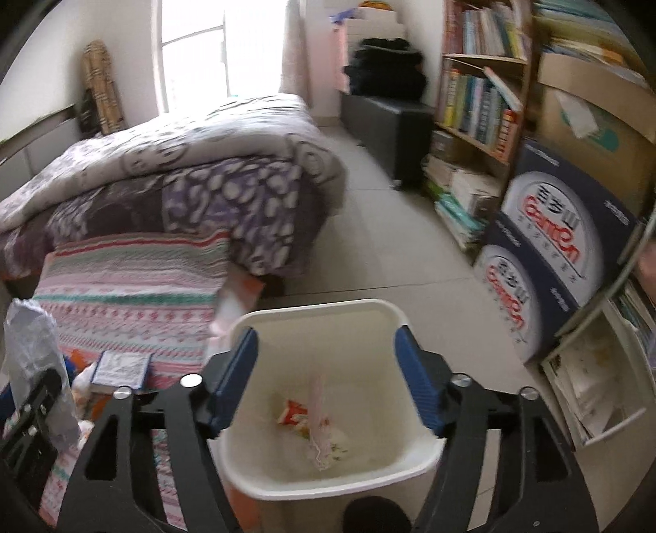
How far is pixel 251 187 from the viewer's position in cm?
42.9

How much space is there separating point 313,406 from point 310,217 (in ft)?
1.21

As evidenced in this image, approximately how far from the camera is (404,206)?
3.371ft

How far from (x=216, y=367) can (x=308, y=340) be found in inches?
10.07

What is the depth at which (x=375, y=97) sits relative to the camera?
1222 millimetres

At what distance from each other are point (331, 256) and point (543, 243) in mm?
611

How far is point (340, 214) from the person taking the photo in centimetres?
96.7

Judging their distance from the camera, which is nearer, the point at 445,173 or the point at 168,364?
the point at 168,364

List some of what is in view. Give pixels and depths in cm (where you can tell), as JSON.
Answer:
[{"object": "wrapper", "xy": [293, 412], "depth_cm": 38.3}, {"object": "white trash bin", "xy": [324, 488]}, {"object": "small booklet", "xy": [121, 369], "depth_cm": 20.5}, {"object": "pink frilly strip", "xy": [318, 427], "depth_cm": 37.2}]

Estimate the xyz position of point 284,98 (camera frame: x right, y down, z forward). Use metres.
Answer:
(-0.247, -0.953, 1.173)

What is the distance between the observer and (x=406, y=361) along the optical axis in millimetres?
99

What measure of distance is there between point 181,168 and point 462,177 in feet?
2.71

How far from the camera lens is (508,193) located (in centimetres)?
53.9

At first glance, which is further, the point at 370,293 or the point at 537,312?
the point at 370,293

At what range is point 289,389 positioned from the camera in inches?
15.32

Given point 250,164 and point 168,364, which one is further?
point 250,164

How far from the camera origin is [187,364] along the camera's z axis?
24.8cm

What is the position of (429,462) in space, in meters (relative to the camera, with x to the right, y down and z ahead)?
(0.097, 0.187, 0.175)
